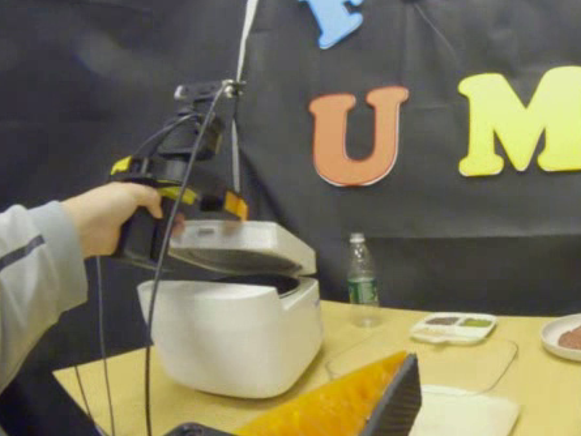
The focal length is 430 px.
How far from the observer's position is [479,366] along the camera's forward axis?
585 millimetres

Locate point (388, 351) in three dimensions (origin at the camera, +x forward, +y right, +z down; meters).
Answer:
(0.727, 0.160, 0.278)

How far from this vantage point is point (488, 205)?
944 mm

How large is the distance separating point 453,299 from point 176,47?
121.7cm

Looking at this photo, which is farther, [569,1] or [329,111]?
[329,111]

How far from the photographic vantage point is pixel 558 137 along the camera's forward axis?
2.719ft

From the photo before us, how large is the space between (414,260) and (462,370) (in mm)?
511

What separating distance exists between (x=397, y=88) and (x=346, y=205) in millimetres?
396

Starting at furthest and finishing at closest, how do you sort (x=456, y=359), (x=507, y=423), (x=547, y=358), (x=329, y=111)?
(x=329, y=111) > (x=456, y=359) > (x=547, y=358) > (x=507, y=423)

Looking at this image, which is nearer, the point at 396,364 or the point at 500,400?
the point at 396,364

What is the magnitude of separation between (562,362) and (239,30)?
1.460 m

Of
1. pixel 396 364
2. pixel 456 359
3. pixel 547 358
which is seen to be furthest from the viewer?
pixel 456 359

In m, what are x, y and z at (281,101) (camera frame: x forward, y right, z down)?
(1.330, -0.052, -0.413)

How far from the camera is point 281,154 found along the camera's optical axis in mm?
1317

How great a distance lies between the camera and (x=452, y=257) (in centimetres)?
100.3

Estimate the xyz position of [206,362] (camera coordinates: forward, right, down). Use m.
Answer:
(0.577, -0.144, 0.225)

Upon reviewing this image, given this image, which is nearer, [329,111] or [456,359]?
[456,359]

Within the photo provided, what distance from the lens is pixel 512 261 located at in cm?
90.2

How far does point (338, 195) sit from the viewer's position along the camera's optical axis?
1.195 m

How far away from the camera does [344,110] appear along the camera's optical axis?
1.185 m

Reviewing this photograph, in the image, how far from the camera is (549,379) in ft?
1.571

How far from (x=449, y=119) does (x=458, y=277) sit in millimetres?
471

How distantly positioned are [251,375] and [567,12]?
1.164 m
